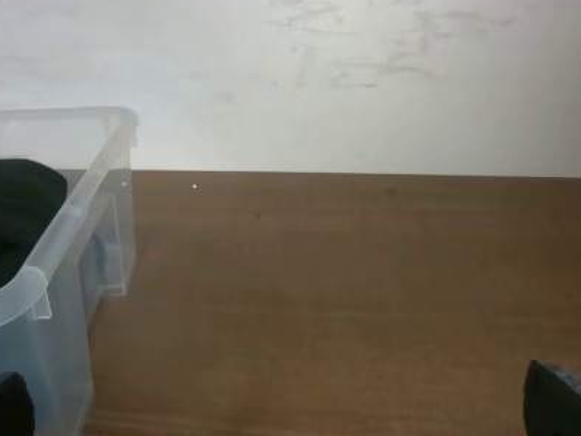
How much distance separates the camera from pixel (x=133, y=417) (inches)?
11.4 inches

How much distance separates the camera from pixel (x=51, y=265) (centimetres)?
20.4 centimetres

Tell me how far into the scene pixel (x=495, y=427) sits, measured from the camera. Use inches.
11.6 inches

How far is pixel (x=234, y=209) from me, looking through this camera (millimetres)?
535 millimetres

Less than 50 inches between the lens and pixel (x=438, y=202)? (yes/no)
yes

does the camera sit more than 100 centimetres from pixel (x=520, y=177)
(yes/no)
no

